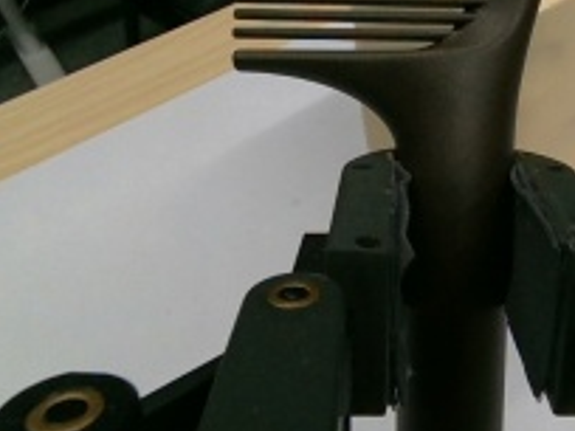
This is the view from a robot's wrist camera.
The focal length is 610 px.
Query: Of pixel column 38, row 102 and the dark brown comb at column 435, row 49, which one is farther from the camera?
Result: Pixel column 38, row 102, it's more distant.
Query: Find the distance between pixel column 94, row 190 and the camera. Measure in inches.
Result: Somewhere near 12.2 inches.
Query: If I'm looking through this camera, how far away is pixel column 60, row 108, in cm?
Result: That's 39.6 centimetres.
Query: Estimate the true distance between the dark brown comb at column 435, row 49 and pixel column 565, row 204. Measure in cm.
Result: The distance is about 3.1 centimetres.
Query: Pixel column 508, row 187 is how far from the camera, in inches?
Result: That's 3.8 inches.
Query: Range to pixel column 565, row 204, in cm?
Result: 8.3 centimetres or so.
